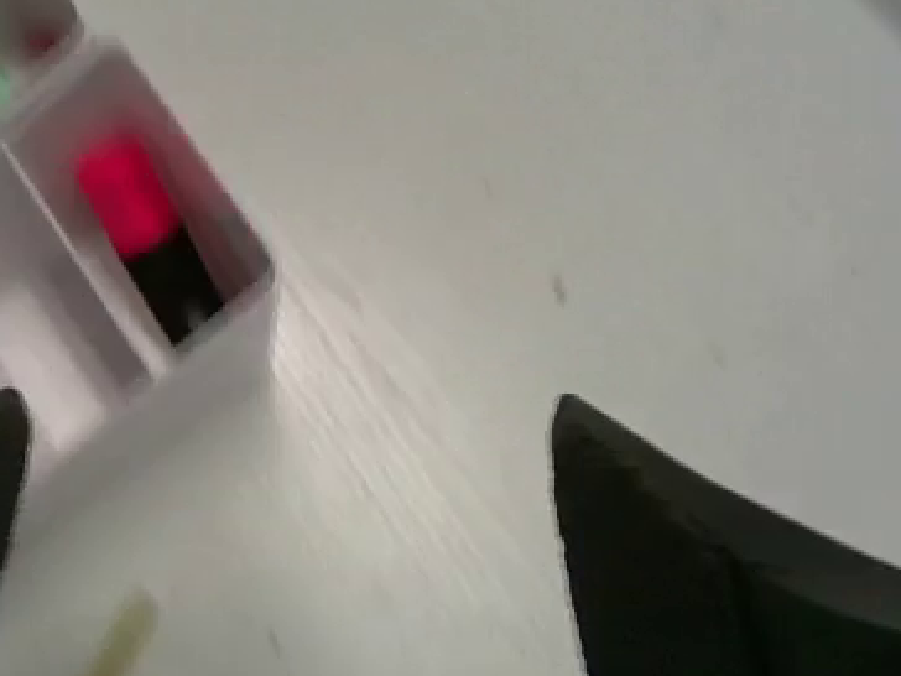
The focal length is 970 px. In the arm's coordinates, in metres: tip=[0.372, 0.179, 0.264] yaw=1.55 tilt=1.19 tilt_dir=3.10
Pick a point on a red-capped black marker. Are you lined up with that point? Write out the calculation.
Red-capped black marker: pixel (120, 182)
Where the gripper would land if lowered vertically: (285, 534)
Offset right in the image ~ -0.058 m
Offset up in the image ~ 0.110 m
Image right, in the arm's axes = (cos(yaw), sin(yaw)) = (cos(1.55), sin(1.55)) = (0.021, 1.000)
Image up, in the arm's axes = (-sin(yaw), cos(yaw)) = (-1.000, 0.021)
Move = offset right * image right + offset up * image up = -0.058 * (0.021, 1.000) + 0.110 * (-1.000, 0.021) = (-0.111, -0.056) m
Target = tip + move = (0.372, 0.179) + (-0.111, -0.056) = (0.261, 0.123) m
Length of the move = sqrt((-0.111)**2 + (-0.056)**2) = 0.124 m
Lined up (within 0.02 m)? 0.124 >= 0.02, so no
